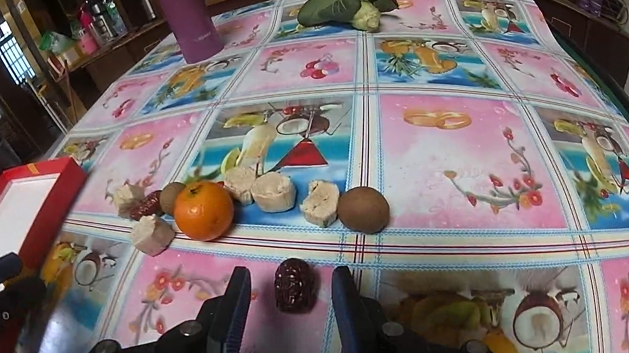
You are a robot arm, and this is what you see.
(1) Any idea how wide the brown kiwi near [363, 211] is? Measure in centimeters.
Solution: 2.7 cm
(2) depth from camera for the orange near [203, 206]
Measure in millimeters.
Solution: 149 mm
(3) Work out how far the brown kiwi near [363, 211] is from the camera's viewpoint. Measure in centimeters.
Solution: 13.5 cm
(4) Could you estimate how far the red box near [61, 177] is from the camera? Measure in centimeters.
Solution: 22.2 cm
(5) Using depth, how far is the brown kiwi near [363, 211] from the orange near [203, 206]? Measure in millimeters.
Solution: 83 mm
